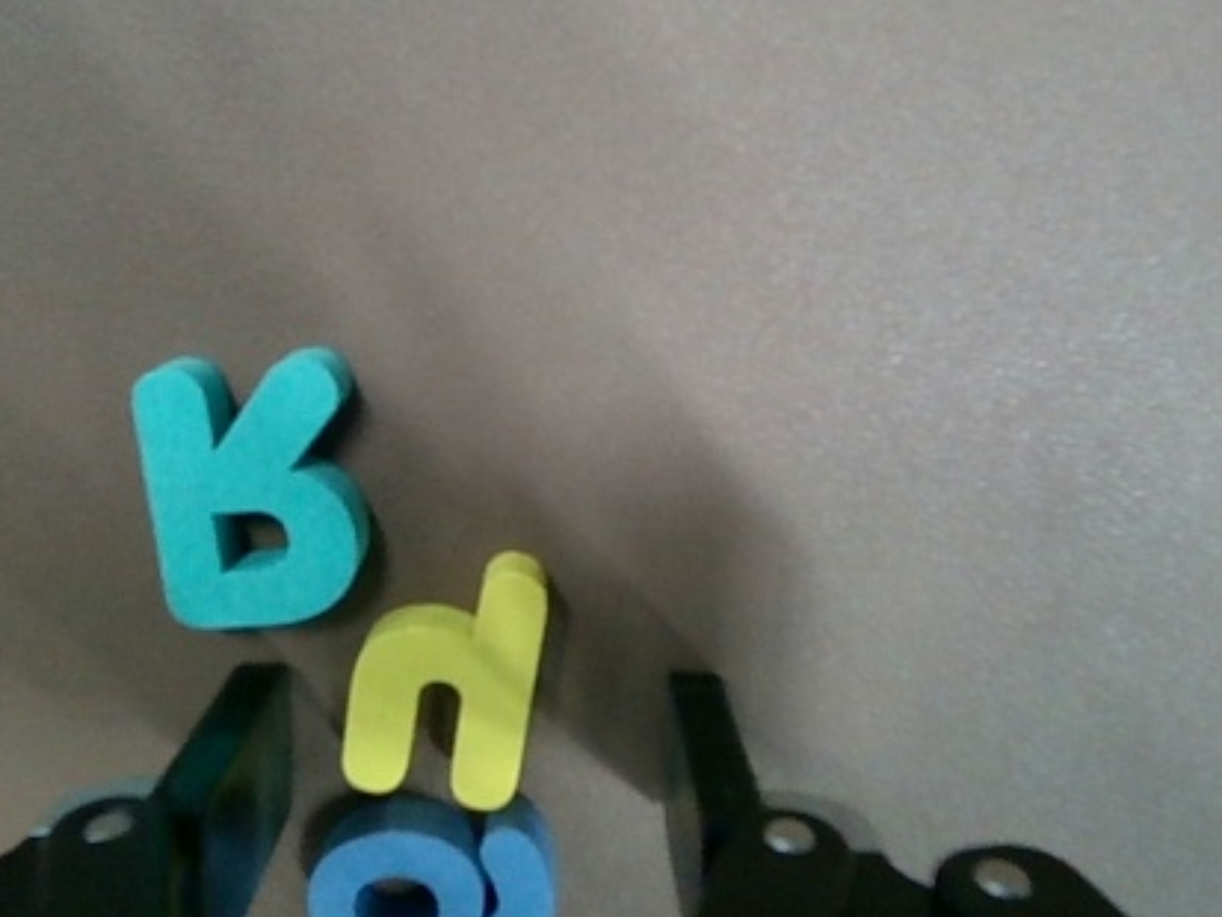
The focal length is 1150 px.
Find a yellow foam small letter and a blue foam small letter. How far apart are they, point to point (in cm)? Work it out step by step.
Yellow foam small letter: pixel (448, 678), depth ≈ 14.3 cm
Blue foam small letter: pixel (424, 894), depth ≈ 15.6 cm
Offset across the image ≈ 3.4 cm
Depth offset = 15.6 − 14.3 = 1.3 cm
Total distance = √(offset across the image² + depth offset²) = √(3.4² + 1.3²) = 3.6 cm
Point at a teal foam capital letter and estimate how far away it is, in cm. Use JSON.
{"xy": [244, 486], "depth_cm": 13.8}
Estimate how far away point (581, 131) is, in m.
0.136
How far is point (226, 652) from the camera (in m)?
0.152
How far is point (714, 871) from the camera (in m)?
0.109
